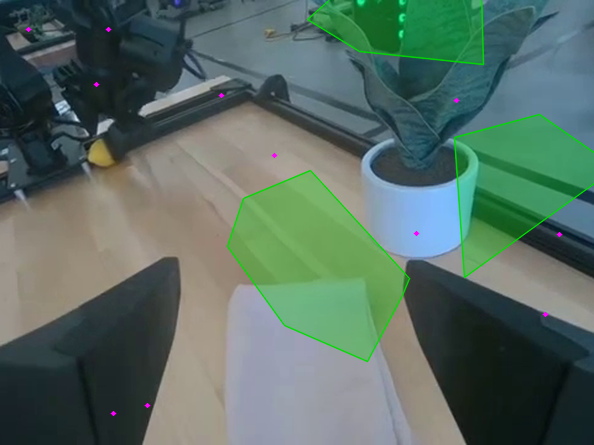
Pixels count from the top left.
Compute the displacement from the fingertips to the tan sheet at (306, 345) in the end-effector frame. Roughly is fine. 2 cm to the right, then 14 cm down, then 15 cm forward.
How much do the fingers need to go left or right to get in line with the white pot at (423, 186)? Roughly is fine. 12 cm to the right.
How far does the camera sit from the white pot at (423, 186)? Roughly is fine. 33 cm.
